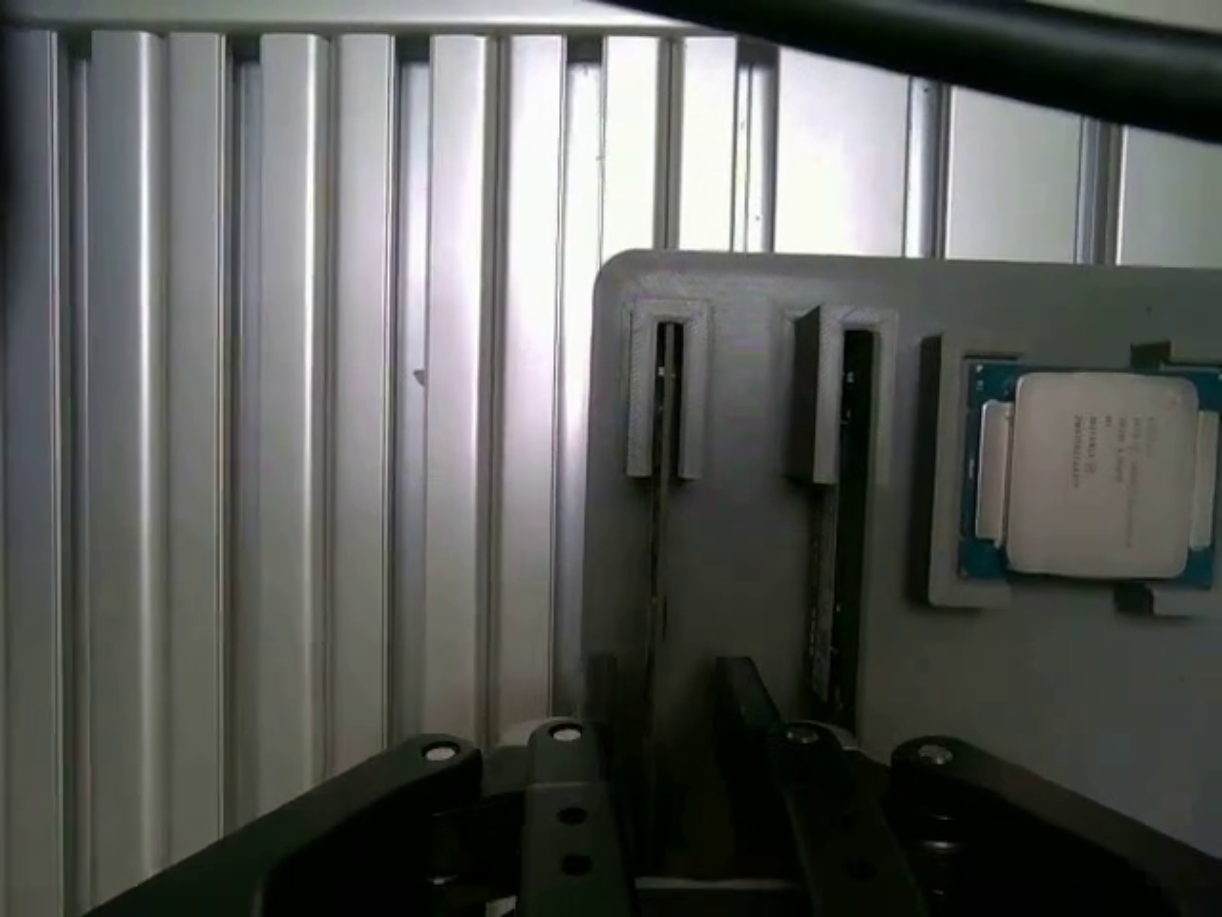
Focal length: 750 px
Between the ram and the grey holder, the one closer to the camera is the ram.
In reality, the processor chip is 3.9 centimetres wide.
